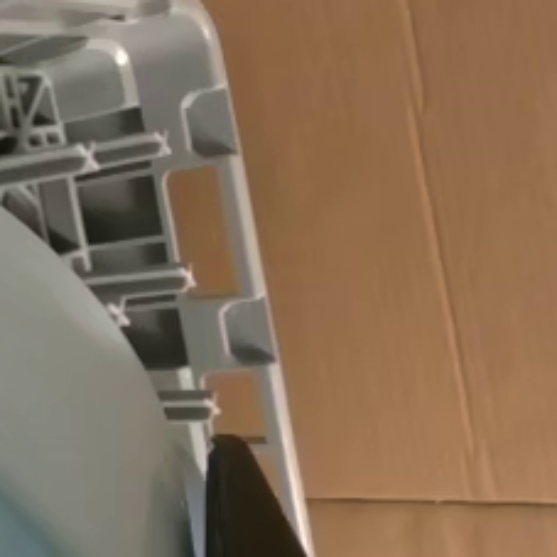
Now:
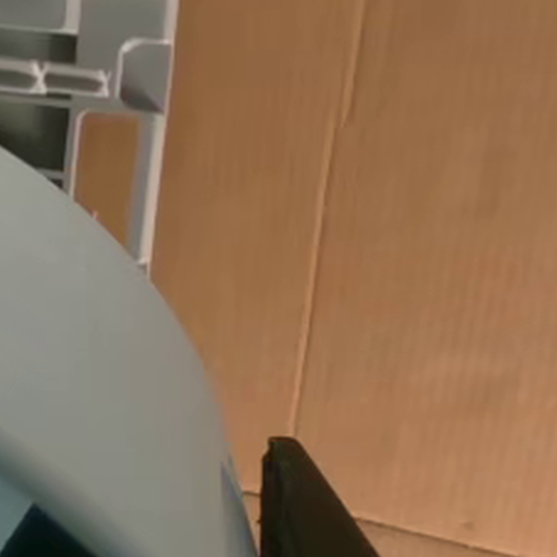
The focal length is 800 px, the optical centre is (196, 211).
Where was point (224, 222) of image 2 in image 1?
[337, 238]
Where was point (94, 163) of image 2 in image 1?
[189, 218]
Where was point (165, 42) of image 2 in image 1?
[219, 87]
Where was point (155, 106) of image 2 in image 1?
[228, 149]
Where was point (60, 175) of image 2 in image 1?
[160, 238]
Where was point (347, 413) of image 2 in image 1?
[519, 398]
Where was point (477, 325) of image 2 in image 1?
out of view
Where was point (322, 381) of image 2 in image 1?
[483, 371]
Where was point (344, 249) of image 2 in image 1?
[463, 231]
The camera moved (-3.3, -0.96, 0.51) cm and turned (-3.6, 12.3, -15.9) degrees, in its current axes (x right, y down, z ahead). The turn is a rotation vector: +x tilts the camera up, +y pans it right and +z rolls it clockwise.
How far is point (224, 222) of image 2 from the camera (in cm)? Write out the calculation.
Same point in image 1: (337, 238)
Lens distortion: small
Corrected for the turn = (337, 238) rotated by (3.6, -12.3, 15.9) degrees = (160, 202)
Disparity in x = 160 - 224 = -64 px
Pixels from centre = 160 - 196 = -36 px
Depth = (focal length * move right - pixels from centre * move ahead) / disparity = (800 * (-3.3) - (-36) * 0.51) / (-64) = (-2640 - (-18.36)) / (-64) = -2621.64 / (-64) = 41.0 cm
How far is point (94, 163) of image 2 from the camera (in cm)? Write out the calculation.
Same point in image 1: (189, 218)
Lens distortion: small
Corrected for the turn = (189, 218) rotated by (3.6, -12.3, 15.9) degrees = (22, 141)
Disparity in x = 22 - 94 = -72 px
Pixels from centre = 22 - 196 = -174 px
Depth = (focal length * move right - pixels from centre * move ahead) / disparity = (800 * (-3.3) - (-174) * 0.51) / (-72) = (-2640 - (-88.74)) / (-72) = -2551.26 / (-72) = 35.4 cm
